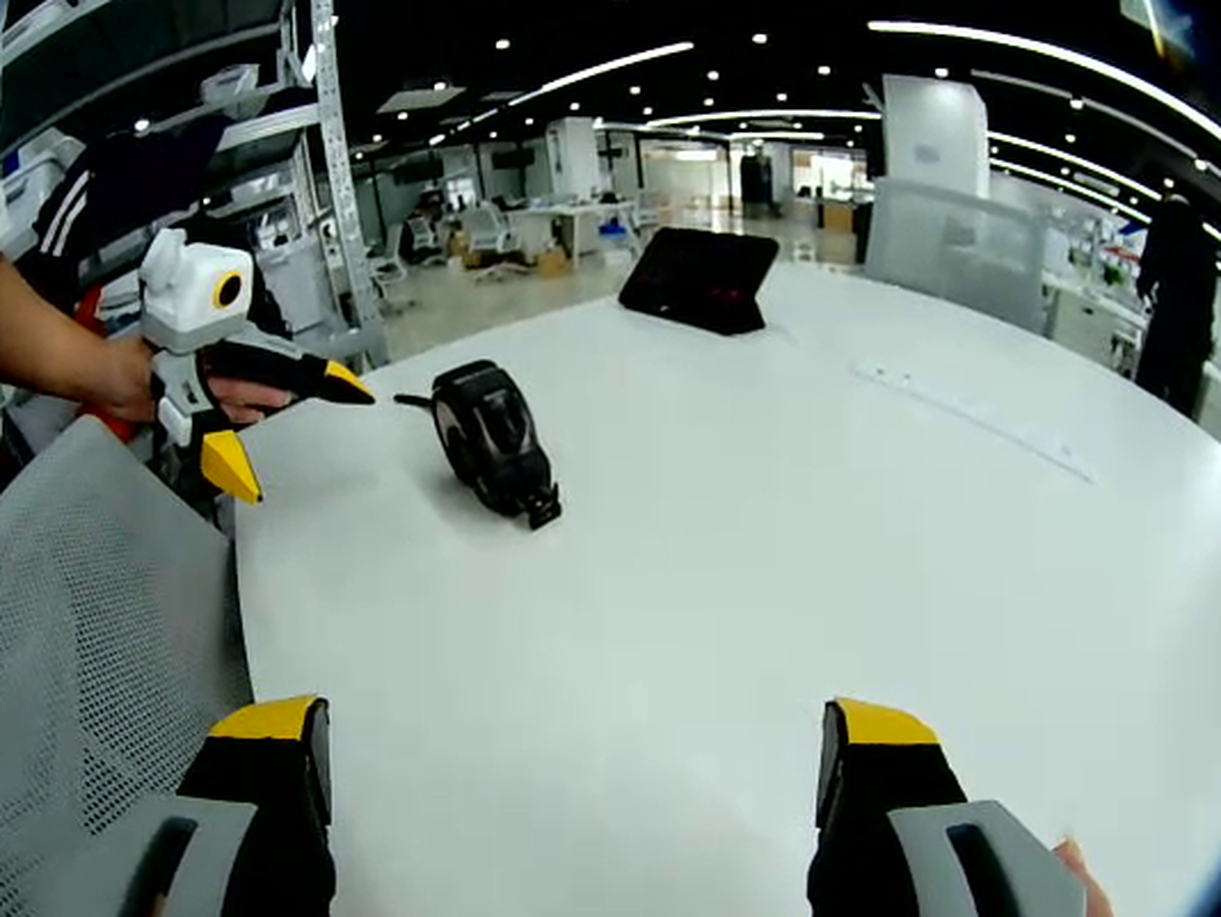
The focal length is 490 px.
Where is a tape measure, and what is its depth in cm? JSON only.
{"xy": [495, 433], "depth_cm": 27.8}
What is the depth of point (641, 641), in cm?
21.3
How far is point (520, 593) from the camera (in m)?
0.246
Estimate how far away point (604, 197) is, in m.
4.706
